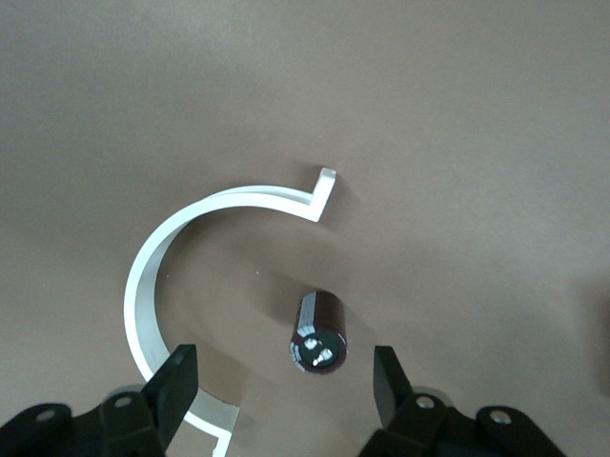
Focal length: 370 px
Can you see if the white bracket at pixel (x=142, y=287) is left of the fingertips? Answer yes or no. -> Yes.
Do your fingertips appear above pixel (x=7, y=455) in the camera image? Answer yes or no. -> Yes.
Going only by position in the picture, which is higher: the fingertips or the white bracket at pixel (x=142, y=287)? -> The white bracket at pixel (x=142, y=287).
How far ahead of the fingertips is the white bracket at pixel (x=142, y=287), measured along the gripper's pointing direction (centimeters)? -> 5.6 cm.
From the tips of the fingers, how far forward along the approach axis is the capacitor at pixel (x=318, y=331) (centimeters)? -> 2.3 cm.
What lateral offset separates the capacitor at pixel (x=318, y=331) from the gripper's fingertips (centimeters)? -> Right 1.6 cm.
